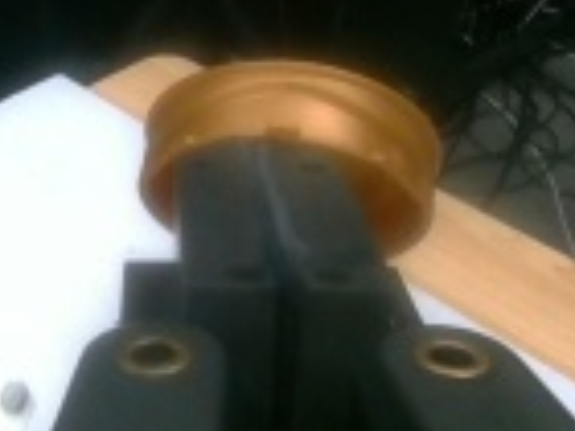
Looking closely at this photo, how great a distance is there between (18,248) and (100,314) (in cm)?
6.9

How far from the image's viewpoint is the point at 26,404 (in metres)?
0.174

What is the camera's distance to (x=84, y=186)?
51.3 centimetres

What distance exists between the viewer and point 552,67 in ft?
6.613

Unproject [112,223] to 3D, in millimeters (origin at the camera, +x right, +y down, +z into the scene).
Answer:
(-98, 4, 489)

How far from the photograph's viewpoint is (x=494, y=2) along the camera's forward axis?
5.967 feet

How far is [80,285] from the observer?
450mm

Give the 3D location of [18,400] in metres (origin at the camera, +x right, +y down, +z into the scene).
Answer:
(-0.053, 0.036, 0.171)

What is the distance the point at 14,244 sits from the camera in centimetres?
46.9

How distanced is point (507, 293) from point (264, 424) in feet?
1.406

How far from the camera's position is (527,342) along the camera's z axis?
46.8 centimetres

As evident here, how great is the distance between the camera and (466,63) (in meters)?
1.768

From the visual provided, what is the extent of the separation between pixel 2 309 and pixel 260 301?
379 millimetres

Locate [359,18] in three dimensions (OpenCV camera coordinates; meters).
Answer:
(0.131, -0.373, 1.703)

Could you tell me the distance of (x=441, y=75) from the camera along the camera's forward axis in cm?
172.1
